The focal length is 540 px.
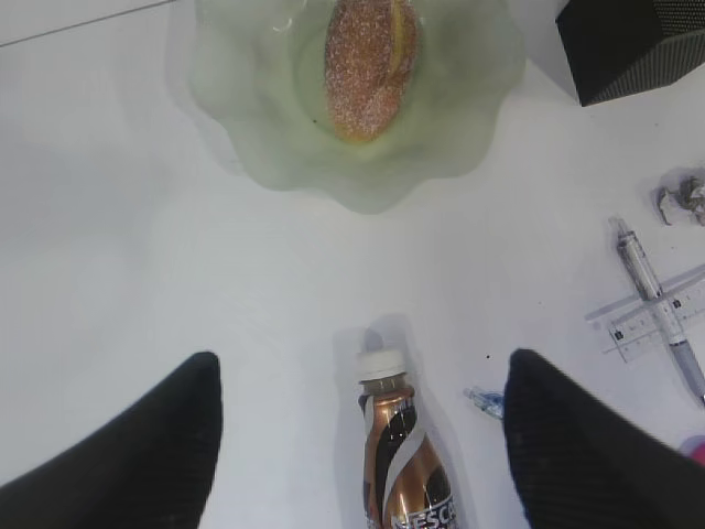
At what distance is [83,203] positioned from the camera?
0.40 metres

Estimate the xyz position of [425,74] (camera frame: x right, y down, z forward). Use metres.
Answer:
(0.054, -0.129, 0.408)

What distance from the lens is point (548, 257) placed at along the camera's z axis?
1.305 feet

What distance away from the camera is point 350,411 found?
386 mm

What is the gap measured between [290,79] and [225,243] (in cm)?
13.1

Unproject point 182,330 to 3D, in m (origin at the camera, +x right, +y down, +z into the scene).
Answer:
(-0.123, 0.060, 0.390)

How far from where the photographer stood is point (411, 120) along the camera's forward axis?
1.329 feet

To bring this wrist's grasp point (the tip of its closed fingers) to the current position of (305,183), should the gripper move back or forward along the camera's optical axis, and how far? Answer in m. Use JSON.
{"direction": "forward", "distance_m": 0.232}

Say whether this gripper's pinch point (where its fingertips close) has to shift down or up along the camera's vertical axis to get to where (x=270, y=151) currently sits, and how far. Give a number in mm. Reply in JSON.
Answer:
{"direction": "up", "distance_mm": 96}

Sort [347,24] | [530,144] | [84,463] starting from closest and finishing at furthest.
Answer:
[84,463] → [347,24] → [530,144]

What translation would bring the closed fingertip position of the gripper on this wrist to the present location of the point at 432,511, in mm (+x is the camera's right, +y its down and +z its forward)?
(45, 127, 207)

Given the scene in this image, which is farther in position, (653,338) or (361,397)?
(653,338)

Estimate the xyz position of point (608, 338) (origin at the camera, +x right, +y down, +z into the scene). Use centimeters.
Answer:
(18.3, 6.6, 39.2)

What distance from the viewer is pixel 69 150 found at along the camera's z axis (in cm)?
40.2

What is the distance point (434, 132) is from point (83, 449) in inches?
13.59

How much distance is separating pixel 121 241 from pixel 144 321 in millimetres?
60

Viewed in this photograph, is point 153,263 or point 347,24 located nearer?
point 347,24

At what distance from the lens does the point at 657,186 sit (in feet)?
1.32

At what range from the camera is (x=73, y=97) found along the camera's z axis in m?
0.41

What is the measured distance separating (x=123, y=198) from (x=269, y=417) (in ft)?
0.62

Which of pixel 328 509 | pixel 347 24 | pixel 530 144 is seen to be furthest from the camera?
pixel 530 144

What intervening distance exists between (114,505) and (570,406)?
7.1cm

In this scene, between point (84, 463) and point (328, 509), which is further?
point (328, 509)

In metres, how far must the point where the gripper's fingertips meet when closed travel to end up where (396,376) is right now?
0.24

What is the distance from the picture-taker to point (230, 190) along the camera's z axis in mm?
401

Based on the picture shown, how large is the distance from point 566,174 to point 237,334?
269 millimetres

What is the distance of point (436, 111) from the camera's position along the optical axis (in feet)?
1.32
